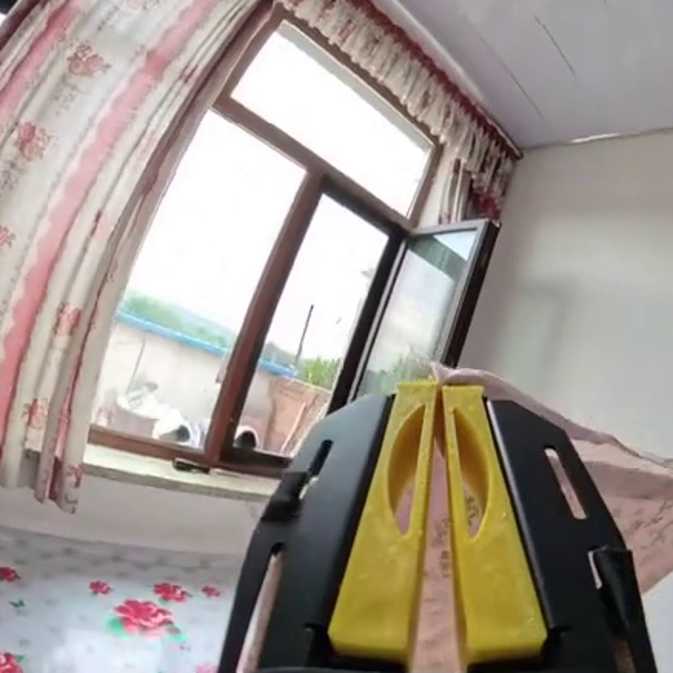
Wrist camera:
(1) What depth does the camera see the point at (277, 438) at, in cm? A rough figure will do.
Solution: 215 centimetres
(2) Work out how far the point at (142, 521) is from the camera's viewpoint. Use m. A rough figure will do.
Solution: 1.53 metres
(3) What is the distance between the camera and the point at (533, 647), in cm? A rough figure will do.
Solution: 5 centimetres
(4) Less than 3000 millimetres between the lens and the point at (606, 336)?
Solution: yes
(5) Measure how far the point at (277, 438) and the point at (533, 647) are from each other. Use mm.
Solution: 2171 millimetres
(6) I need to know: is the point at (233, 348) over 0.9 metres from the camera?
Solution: yes
